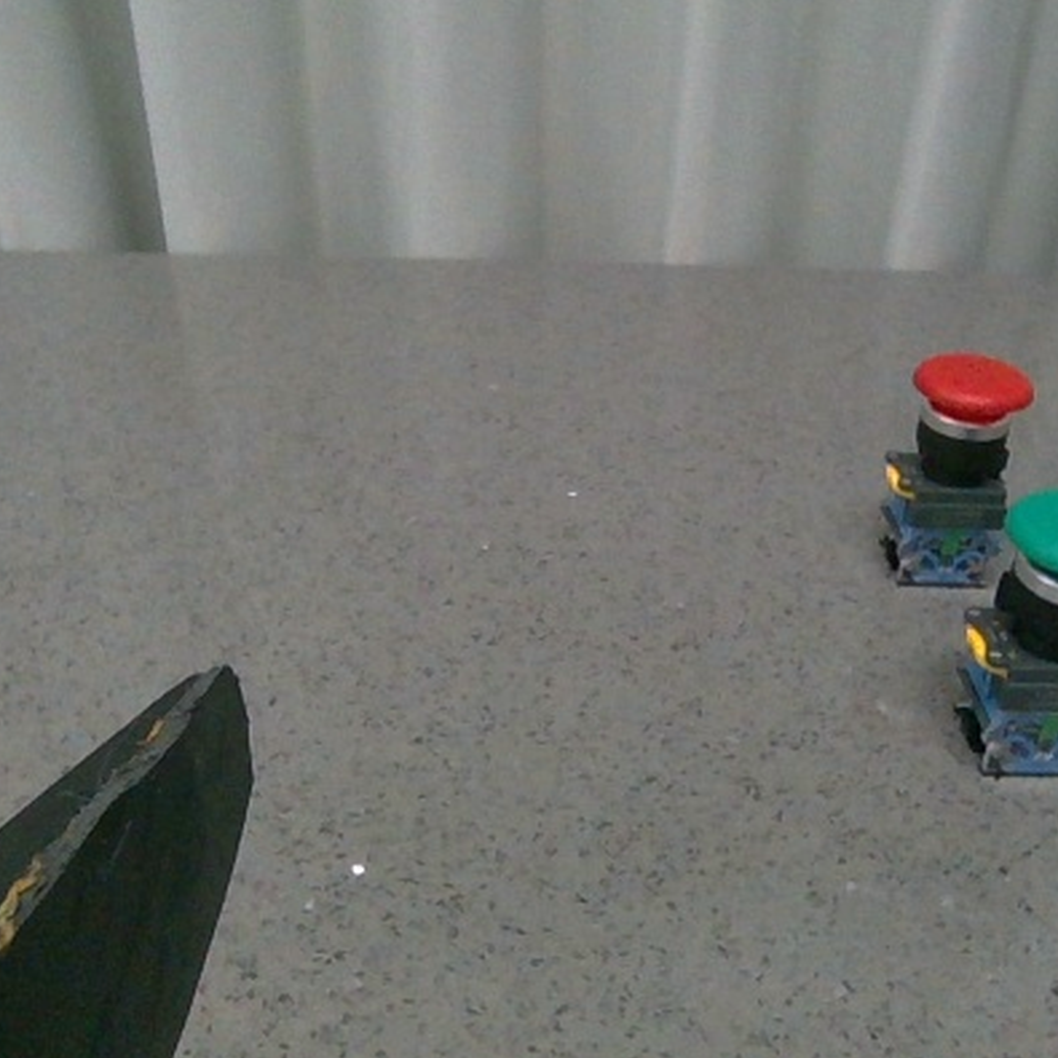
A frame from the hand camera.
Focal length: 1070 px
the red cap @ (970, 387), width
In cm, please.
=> The red cap @ (970, 387) is approximately 3.5 cm in width.
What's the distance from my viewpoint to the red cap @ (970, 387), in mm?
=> The depth of the red cap @ (970, 387) is 349 mm.
